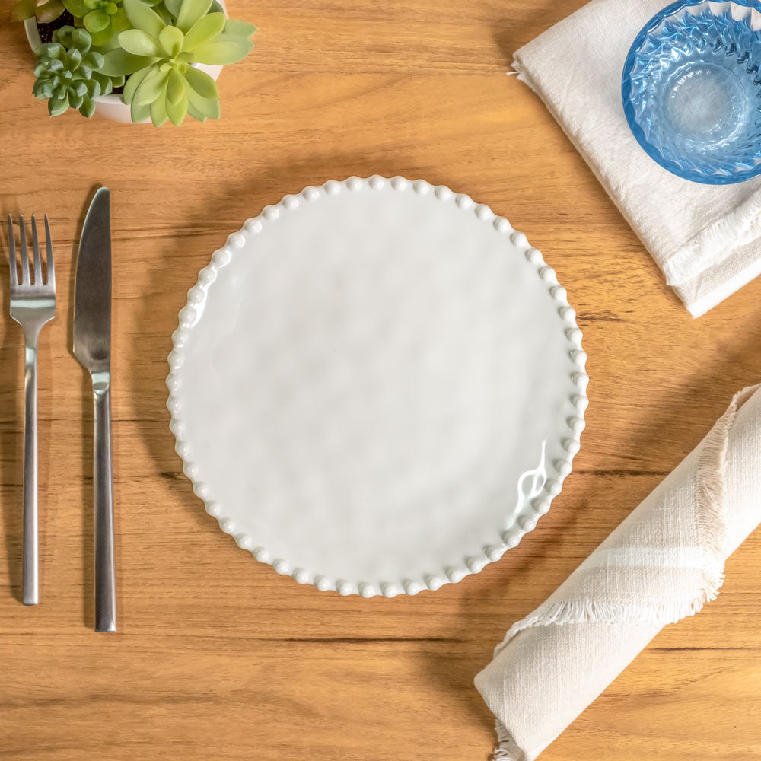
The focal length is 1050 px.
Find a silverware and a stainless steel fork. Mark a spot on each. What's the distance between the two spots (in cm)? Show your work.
Silverware: at (101, 383), depth ≈ 53.8 cm
Stainless steel fork: at (32, 321), depth ≈ 54.0 cm
Gap across the image ≈ 4.8 cm
Depth gap = 54.0 - 53.8 = 0.2 cm
Distance = sqrt(gap across the image^2 + depth gap^2) = sqrt(4.8^2 + 0.2^2) = 4.8 cm
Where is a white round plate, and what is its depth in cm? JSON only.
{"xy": [377, 386], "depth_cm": 53.2}
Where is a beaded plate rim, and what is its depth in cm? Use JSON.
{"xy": [522, 516], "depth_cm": 52.7}
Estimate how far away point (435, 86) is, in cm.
55.7
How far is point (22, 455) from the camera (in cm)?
54.5
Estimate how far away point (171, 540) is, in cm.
54.3
